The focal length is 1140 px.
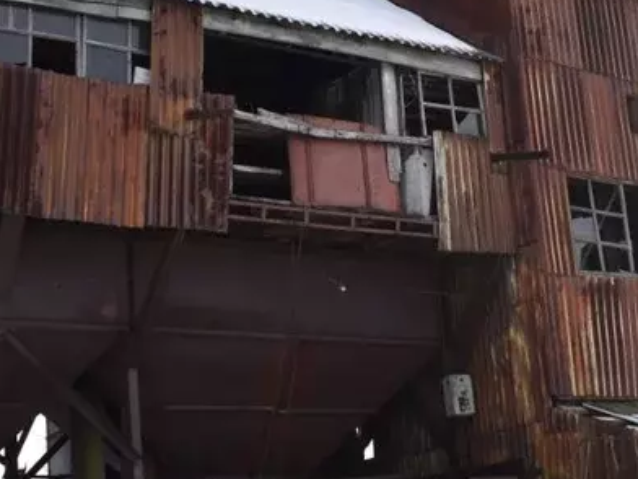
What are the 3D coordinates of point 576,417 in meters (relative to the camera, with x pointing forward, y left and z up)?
(15.17, -3.47, -2.39)

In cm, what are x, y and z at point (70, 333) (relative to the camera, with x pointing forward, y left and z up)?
(1406, 301, -114)

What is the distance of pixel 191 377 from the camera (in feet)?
49.4

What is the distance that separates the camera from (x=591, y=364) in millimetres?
16049

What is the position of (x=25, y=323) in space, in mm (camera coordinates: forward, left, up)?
(13640, 3451, -985)

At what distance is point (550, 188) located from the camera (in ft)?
54.7

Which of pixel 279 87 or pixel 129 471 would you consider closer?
pixel 129 471

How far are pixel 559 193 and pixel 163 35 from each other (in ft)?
20.6

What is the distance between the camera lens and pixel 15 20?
1383 centimetres

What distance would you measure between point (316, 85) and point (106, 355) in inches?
235

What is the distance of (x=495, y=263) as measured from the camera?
16.5 m

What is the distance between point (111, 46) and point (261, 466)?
631 centimetres

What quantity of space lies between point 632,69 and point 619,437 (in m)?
6.69

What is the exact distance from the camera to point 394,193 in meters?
15.4

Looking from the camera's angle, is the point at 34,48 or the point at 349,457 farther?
the point at 349,457

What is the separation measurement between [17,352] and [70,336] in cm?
67

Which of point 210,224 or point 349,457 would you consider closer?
point 210,224

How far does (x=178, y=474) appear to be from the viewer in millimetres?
15929

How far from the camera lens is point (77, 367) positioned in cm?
1453

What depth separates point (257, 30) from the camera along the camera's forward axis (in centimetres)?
1514

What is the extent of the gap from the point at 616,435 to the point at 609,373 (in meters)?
1.58
